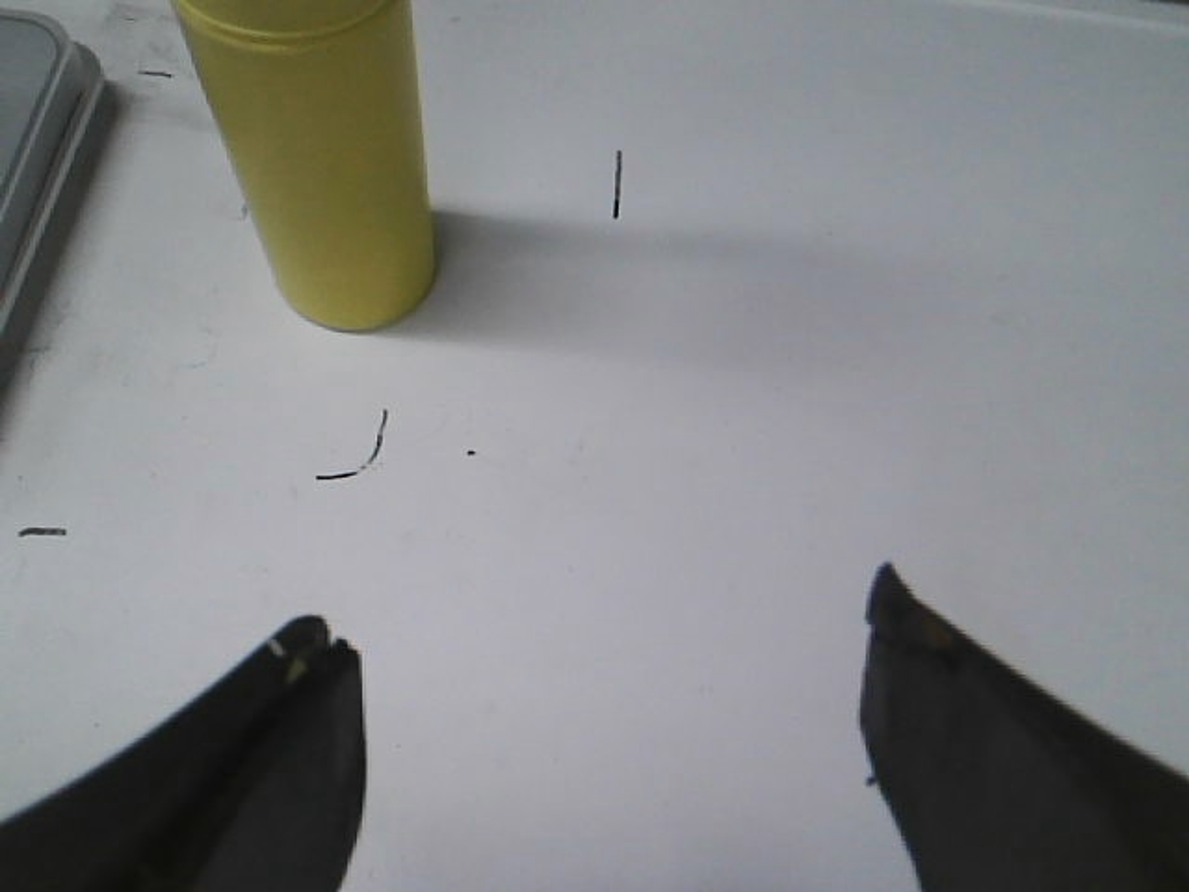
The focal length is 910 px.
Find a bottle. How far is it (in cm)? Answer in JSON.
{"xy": [331, 158], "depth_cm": 27.9}
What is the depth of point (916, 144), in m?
0.44
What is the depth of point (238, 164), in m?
0.29
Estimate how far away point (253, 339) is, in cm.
35.8
